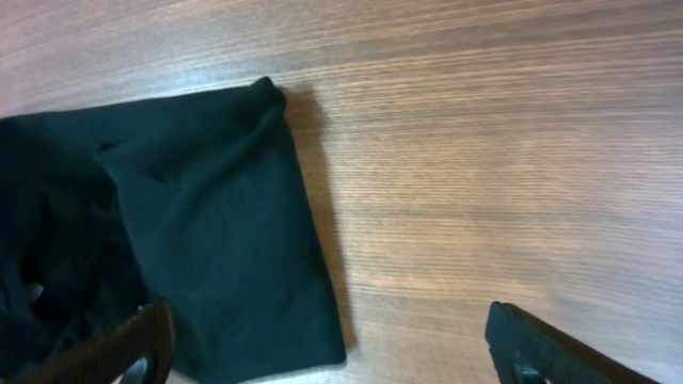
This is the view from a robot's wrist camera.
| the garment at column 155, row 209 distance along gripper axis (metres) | 0.157 |
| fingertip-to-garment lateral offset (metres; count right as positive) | -0.138 |
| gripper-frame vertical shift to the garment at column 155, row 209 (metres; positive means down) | 0.049 |
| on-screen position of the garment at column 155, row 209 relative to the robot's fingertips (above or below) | above |
